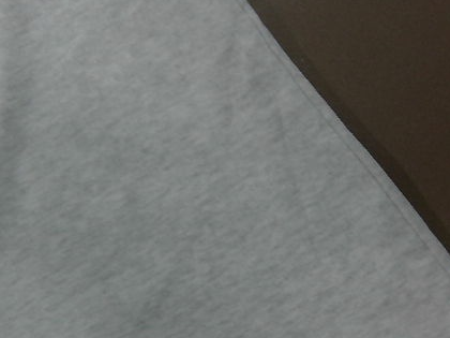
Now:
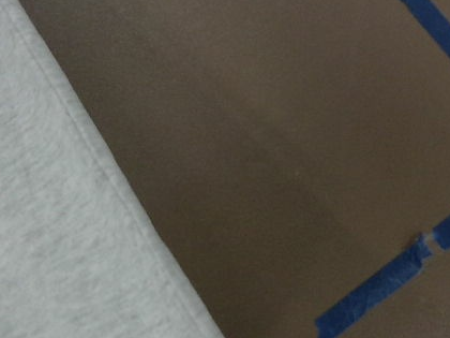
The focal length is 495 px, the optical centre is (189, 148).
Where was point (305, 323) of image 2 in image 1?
out of view
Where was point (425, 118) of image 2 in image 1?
out of view
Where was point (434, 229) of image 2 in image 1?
out of view
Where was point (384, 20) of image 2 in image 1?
out of view
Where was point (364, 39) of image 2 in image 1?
out of view
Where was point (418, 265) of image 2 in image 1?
out of view
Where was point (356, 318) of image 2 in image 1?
out of view
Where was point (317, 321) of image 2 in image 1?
out of view
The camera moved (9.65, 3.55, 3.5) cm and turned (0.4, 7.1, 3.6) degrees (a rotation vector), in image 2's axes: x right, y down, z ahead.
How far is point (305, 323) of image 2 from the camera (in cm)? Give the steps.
In image 1: out of view, so can't triangulate
Depth ≈ 20.0 cm
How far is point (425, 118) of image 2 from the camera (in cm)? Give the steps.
In image 1: out of view, so can't triangulate
Depth ≈ 20.8 cm
